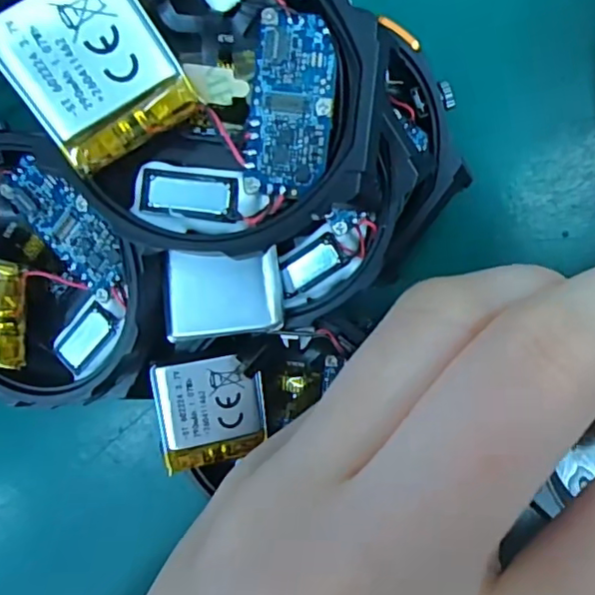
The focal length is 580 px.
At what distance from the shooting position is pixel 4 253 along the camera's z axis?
0.11 meters

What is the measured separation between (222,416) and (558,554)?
0.218 ft

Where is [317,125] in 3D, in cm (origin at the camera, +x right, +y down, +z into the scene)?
(0.3, -2.6, 8.9)

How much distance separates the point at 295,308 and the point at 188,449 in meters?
0.04

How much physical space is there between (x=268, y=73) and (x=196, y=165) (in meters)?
0.02

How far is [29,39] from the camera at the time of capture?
0.08 meters

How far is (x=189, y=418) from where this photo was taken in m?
0.12

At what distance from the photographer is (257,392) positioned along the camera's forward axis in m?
0.12

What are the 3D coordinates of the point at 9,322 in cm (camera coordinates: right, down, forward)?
(-5.2, 0.5, 10.8)

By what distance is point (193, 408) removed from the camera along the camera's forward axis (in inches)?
4.50

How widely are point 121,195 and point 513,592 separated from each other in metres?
0.08

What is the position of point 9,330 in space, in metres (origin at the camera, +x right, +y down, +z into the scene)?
(-0.052, 0.007, 0.108)

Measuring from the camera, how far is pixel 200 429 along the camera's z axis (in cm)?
11.6

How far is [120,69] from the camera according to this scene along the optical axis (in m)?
0.09

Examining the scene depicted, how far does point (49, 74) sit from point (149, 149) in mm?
16

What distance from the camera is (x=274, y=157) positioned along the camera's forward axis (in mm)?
89

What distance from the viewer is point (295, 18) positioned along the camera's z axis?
9.0 cm
